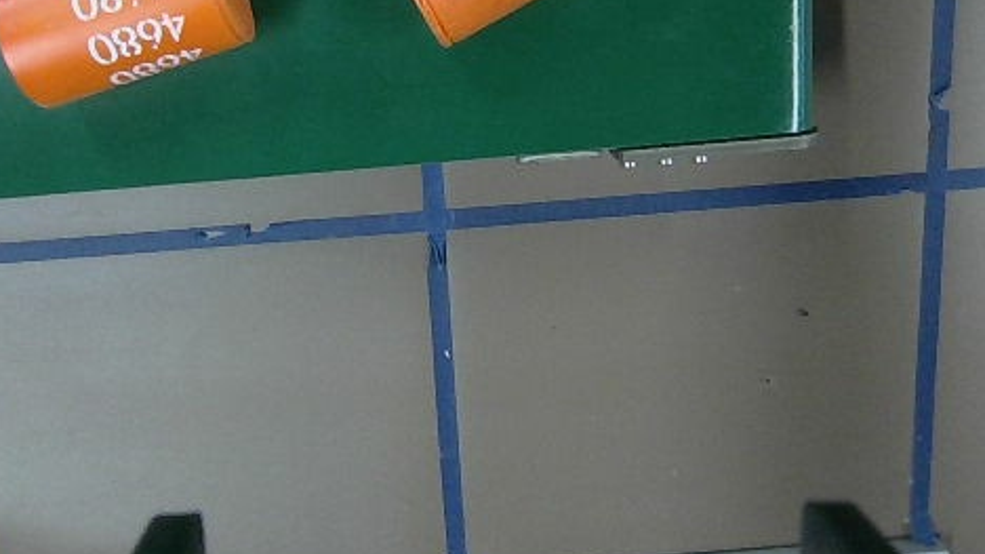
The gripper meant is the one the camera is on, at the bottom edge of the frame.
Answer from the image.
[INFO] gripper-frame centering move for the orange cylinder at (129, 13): 11.6 centimetres to the left, 9.4 centimetres up
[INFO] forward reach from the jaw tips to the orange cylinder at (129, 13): 19.4 centimetres
